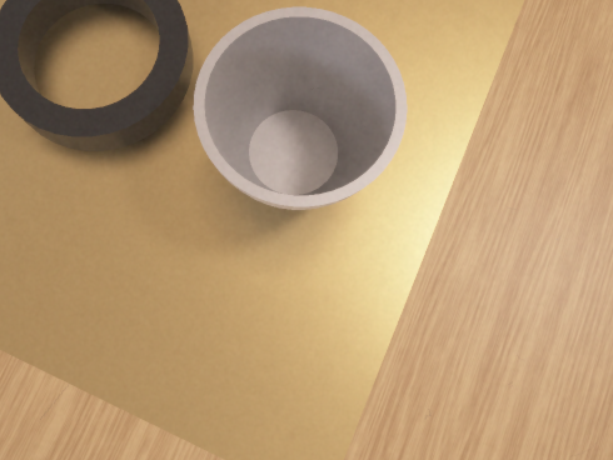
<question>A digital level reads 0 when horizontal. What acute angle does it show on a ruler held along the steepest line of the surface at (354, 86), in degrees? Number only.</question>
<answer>76</answer>
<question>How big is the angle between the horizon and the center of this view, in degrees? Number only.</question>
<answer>79</answer>
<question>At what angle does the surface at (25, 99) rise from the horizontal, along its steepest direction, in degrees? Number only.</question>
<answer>0</answer>
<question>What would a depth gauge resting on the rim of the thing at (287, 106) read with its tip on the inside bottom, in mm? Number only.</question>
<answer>71</answer>
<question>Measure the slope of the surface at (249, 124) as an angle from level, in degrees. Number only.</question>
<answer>71</answer>
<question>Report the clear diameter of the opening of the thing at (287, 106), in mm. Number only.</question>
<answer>84</answer>
